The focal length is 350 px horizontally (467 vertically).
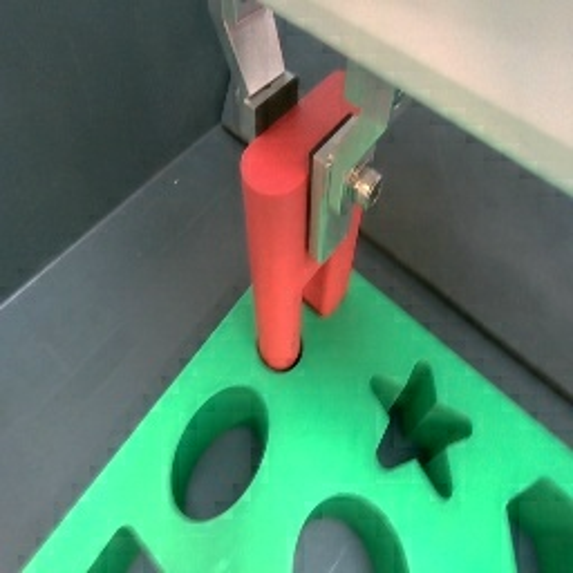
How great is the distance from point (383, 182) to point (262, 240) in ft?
0.639

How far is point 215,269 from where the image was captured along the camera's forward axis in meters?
0.279

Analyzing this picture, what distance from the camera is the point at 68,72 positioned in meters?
0.238

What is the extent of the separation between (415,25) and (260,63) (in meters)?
0.065

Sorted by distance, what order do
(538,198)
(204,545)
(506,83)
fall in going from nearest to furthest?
(506,83) < (204,545) < (538,198)

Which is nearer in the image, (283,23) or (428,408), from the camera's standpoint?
(428,408)

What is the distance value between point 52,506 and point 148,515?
0.272 ft

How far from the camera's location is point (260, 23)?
0.380 ft

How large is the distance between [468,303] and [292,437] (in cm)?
17.5

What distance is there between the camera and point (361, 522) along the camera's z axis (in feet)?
0.609

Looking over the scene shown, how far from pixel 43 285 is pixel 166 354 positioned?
0.346ft

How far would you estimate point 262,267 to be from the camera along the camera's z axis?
13.8cm

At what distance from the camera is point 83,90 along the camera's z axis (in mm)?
250

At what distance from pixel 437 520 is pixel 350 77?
154mm

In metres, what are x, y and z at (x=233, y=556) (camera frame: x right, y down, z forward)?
(-0.020, 0.088, 0.151)

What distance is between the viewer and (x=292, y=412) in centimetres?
18.2

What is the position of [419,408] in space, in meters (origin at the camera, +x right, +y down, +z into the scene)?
(0.084, 0.055, 0.210)

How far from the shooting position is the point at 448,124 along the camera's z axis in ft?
0.875

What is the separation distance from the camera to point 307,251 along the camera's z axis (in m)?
0.139

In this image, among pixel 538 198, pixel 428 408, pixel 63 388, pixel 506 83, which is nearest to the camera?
pixel 506 83

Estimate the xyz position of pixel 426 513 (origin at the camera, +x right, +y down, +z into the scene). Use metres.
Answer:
(0.070, 0.082, 0.166)

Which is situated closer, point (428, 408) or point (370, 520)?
point (370, 520)

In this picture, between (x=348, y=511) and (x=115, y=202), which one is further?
(x=115, y=202)
